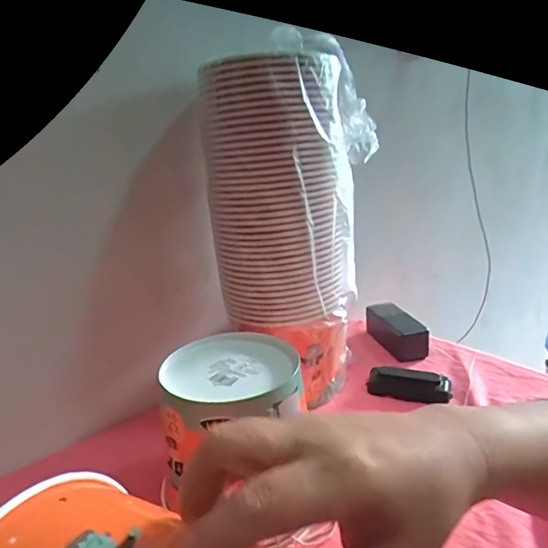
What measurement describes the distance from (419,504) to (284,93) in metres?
0.42

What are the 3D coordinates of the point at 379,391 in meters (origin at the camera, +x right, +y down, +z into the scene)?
(0.144, 0.160, 0.627)

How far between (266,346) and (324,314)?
0.328ft

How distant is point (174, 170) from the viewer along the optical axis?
0.60 m

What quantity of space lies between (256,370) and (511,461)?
0.25 m

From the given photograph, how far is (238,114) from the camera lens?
1.672 feet

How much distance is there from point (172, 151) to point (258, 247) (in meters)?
0.18

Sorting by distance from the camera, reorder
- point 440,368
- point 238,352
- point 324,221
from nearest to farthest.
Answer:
point 238,352, point 324,221, point 440,368

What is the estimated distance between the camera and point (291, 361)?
0.44 meters

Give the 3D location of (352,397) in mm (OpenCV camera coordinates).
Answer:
(108, 171, 633)

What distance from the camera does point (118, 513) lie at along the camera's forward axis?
21.1 centimetres

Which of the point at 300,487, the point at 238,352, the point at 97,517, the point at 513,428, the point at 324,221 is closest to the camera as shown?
the point at 300,487

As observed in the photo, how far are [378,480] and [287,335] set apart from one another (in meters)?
0.39

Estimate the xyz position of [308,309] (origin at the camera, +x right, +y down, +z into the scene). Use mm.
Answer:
(40, 42, 540)

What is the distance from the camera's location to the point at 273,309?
54.7cm

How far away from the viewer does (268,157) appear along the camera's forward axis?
517 millimetres

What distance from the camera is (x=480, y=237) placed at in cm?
112.2

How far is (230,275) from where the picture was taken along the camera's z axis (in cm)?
56.5

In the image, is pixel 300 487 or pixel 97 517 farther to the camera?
pixel 97 517

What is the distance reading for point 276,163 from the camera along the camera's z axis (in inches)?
20.17

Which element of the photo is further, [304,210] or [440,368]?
[440,368]

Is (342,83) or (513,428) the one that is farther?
(342,83)

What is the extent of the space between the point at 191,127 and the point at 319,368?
341mm
